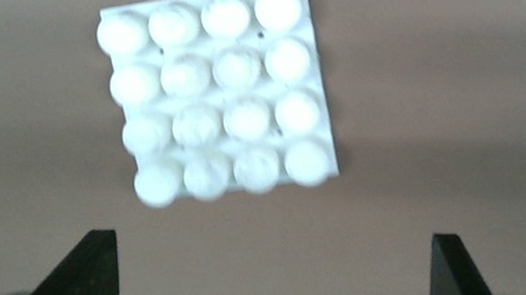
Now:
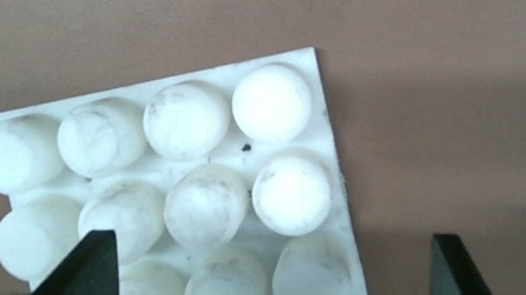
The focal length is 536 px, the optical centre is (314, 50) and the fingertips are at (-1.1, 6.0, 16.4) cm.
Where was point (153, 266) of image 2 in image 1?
[204, 105]
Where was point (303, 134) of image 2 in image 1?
[295, 27]
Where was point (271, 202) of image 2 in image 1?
[275, 63]
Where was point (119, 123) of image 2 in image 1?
[187, 17]
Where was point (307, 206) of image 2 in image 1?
[296, 66]
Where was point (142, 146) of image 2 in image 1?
[198, 32]
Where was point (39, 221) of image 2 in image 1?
[138, 74]
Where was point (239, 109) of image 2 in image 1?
[258, 11]
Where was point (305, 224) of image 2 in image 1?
[295, 77]
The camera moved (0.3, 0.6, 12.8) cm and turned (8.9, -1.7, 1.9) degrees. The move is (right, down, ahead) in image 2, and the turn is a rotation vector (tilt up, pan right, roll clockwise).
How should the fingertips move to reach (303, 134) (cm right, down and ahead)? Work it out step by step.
Same point in image 1: (295, 27)
Lens distortion: small
Corrected for the turn = (295, 27) rotated by (-8.9, 1.7, -1.9) degrees = (312, 111)
Shift in y = 111 - 134 = -23 px
Pixels from centre = 111 - 50 = 61 px
Depth = (focal length · move down - pixels from centre · move ahead) / shift = (536 · 0.6 - 61 · 12.8) / (-23) = (321.6 - 780.8) / (-23) = -459.2 / (-23) = 20.0 cm
Right of the camera = (x - centre x) · depth / focal length = (303 - 314) · 20.0 / 536 = -0.4 cm
Down from the camera = (y - centre y) · depth / focal length = (134 - 50) · 20.0 / 536 = 3.1 cm
From the fingertips = (right, down, depth) - fingertips = (-0.4, 3.1, 20.0) - (-1.1, 6.0, 16.4) = (0.7, -2.9, 3.6) cm
Between the fingers? no
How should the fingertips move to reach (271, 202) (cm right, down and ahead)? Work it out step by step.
Same point in image 1: (275, 63)
Lens distortion: small
Corrected for the turn = (275, 63) rotated by (-8.9, 1.7, -1.9) degrees = (292, 148)
Shift in y = 148 - 202 = -54 px
Pixels from centre = 148 - 50 = 98 px
Depth = (focal length · move down - pixels from centre · move ahead) / shift = (536 · 0.6 - 98 · 12.8) / (-54) = (321.6 - 1254.4) / (-54) = -932.8 / (-54) = 17.3 cm
Right of the camera = (x - centre x) · depth / focal length = (271 - 314) · 17.3 / 536 = -1.4 cm
Down from the camera = (y - centre y) · depth / focal length = (202 - 50) · 17.3 / 536 = 4.9 cm
From the fingertips = (right, down, depth) - fingertips = (-1.4, 4.9, 17.3) - (-1.1, 6.0, 16.4) = (-0.3, -1.1, 0.9) cm
Between the fingers? maybe
